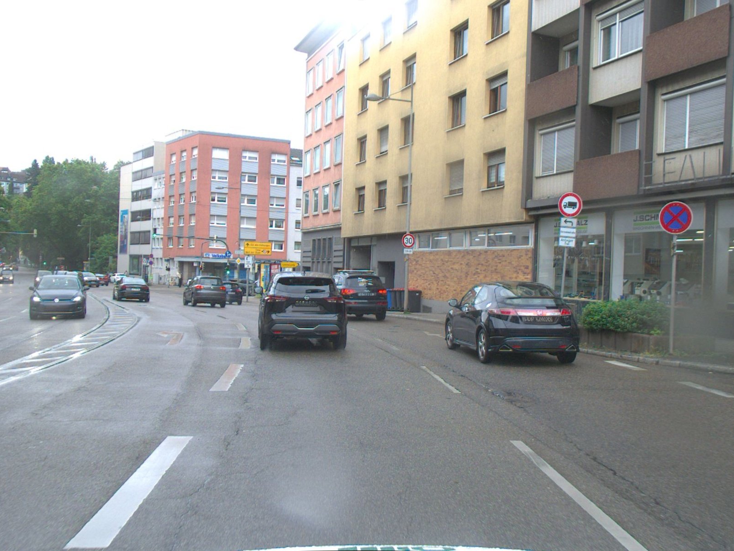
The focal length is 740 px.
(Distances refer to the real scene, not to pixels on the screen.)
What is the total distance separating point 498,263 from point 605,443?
22.0m

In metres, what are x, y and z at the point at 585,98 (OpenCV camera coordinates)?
(6.80, -5.26, 23.15)

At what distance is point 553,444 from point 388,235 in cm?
3270

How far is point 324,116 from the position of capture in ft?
166

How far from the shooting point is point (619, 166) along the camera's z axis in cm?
2135

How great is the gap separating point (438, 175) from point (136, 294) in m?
21.0

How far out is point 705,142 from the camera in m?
19.0

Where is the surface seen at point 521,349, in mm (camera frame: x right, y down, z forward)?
(2677, 1217, 12847)

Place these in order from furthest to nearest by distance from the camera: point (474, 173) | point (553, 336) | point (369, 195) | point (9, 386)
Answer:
point (369, 195)
point (474, 173)
point (553, 336)
point (9, 386)

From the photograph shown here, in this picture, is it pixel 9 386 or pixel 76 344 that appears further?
pixel 76 344

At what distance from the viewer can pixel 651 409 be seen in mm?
8689

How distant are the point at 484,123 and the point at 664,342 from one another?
16.7 metres

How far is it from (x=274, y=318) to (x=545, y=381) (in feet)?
19.0

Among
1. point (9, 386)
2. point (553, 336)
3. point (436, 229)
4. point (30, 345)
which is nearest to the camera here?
point (9, 386)

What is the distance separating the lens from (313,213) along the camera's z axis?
5241 cm

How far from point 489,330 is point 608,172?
34.8ft

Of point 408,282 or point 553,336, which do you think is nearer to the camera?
point 553,336

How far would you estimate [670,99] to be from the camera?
2021 cm

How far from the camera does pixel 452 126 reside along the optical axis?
3227cm

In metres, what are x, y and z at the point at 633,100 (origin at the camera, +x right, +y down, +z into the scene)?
(8.14, -5.10, 22.75)

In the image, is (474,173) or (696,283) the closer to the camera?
(696,283)

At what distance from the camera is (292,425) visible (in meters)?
7.65

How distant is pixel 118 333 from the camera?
19.2 m
